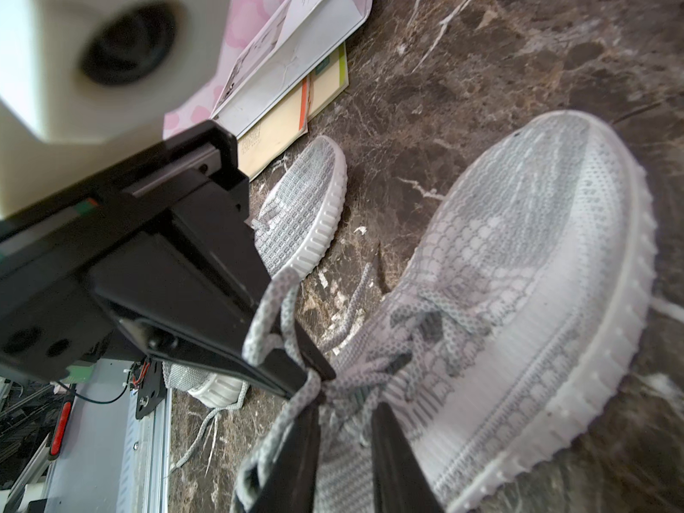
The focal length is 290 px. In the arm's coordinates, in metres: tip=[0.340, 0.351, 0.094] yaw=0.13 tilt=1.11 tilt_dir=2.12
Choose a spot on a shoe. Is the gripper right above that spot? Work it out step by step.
Shoe: pixel (495, 348)
Going straight down, the gripper lands at: (357, 421)
Gap right in the picture ≈ 0.042 m
Gap up in the picture ≈ 0.024 m
Picture right, in the arm's axes = (cos(yaw), sin(yaw)) = (cos(0.13), sin(0.13)) = (0.992, 0.130)
Picture up, in the arm's axes = (-sin(yaw), cos(yaw)) = (-0.130, 0.992)
Move = gap right * picture right + gap up * picture up = 0.042 * (0.992, 0.130) + 0.024 * (-0.130, 0.992) = (0.039, 0.029) m
New position = tip + move = (0.340, 0.351) + (0.039, 0.029) = (0.379, 0.380) m
Distance to move = sqrt(0.039^2 + 0.029^2) = 0.049 m
Lined up (within 0.02 m)? 0.049 >= 0.02, so no
